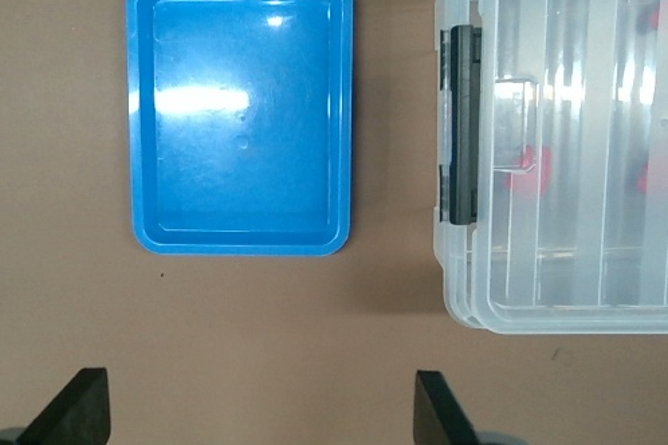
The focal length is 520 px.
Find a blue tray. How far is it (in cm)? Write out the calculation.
Pixel: (240, 55)
Opposite edges: (130, 113), (350, 113)
Span in pixels = 350 - 130 = 220 px
True span ≈ 26.1 cm
Depth = focal length × true span / span in pixels = 520 × 26.1 / 220 = 61.7 cm
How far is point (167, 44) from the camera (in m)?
0.629
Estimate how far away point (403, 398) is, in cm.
67.7
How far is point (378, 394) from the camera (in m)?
0.677
